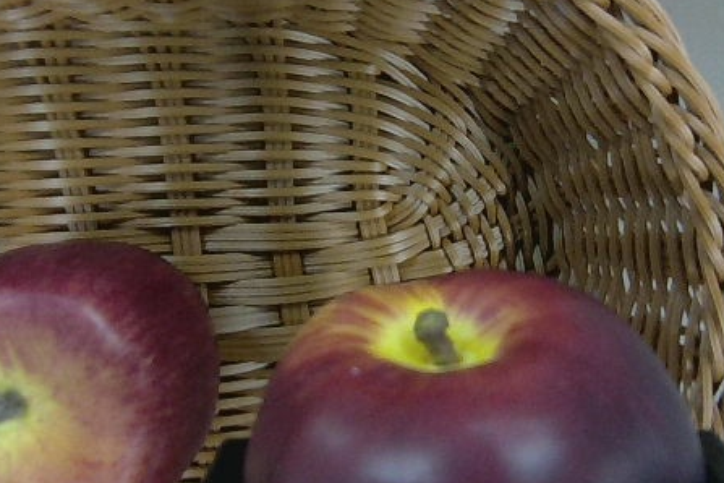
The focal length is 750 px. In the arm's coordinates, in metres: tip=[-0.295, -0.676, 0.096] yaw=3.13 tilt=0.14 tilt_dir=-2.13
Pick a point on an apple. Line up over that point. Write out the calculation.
Apple: at (465, 423)
Going straight down, the gripper lands at: (465, 459)
Offset right in the image ~ -0.005 m
Offset up in the image ~ 0.021 m
Image right, in the arm's axes = (cos(yaw), sin(yaw)) = (cos(3.13), sin(3.13)) = (-1.000, 0.012)
Image up, in the arm's axes = (-sin(yaw), cos(yaw)) = (-0.012, -1.000)
Move = offset right * image right + offset up * image up = -0.005 * (-1.000, 0.012) + 0.021 * (-0.012, -1.000) = (0.005, -0.021) m
Target = tip + move = (-0.295, -0.676) + (0.005, -0.021) = (-0.290, -0.697) m
Distance to move = sqrt(0.005**2 + (-0.021)**2) = 0.022 m
Lined up already (within 0.02 m)? 0.022 >= 0.02, so no
